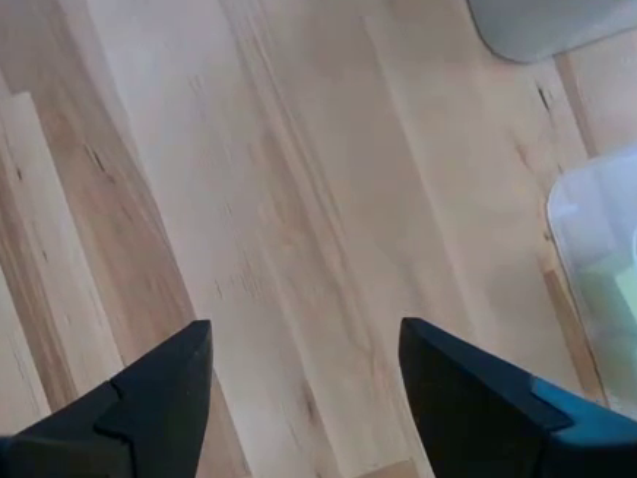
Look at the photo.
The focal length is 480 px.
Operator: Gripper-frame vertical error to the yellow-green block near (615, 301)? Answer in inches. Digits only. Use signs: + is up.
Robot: -1.6
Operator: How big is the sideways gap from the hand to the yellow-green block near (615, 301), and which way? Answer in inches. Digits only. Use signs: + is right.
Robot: +5.9
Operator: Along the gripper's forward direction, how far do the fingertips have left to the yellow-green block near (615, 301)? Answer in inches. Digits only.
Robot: 3.9
